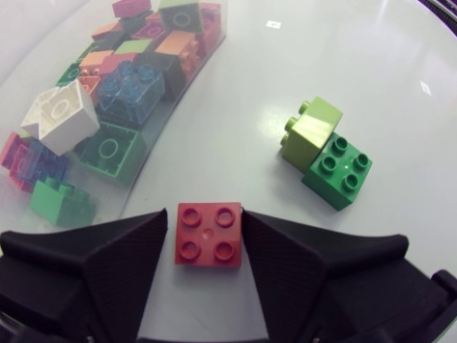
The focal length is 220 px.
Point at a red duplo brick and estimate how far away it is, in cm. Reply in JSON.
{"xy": [210, 235], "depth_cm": 10.1}
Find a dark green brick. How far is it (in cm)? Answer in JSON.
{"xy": [338, 171], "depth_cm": 10.1}
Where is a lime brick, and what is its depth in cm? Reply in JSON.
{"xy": [311, 133], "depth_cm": 10.1}
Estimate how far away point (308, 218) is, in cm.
11.1
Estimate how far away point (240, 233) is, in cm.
9.8
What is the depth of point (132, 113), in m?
0.110
